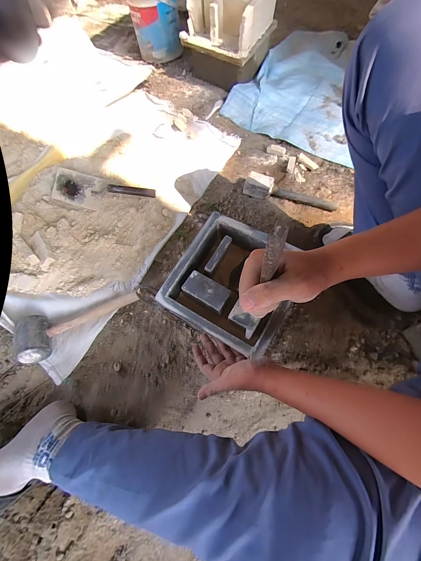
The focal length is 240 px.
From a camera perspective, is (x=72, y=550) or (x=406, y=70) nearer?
(x=406, y=70)

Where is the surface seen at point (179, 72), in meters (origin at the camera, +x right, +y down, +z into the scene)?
(-0.117, -0.791, 0.912)

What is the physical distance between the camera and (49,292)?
2.009ft

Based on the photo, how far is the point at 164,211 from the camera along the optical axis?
0.686 meters

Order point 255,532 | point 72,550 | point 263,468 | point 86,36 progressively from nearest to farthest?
point 255,532
point 263,468
point 72,550
point 86,36

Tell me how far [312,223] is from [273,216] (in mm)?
108

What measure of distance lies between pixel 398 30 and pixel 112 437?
671 mm

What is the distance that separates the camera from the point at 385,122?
0.297 meters

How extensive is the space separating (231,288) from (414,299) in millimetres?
389

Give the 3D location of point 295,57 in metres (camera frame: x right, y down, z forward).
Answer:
(0.301, -0.788, 0.851)

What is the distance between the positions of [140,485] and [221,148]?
2.799ft

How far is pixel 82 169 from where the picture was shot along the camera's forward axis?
2.429ft

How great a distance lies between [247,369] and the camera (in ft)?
1.291

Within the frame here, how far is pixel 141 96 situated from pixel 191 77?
21.1 cm

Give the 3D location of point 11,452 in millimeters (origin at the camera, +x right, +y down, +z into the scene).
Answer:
(-346, 299, 418)

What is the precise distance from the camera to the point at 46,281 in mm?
610

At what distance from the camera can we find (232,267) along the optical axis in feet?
1.889

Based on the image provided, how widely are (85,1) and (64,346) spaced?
159.2cm

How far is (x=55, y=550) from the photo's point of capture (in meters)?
0.451

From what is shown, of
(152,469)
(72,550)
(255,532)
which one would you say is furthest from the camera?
(72,550)

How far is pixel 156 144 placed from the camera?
0.782 meters

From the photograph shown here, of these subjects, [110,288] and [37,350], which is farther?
[110,288]

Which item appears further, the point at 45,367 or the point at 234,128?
the point at 234,128
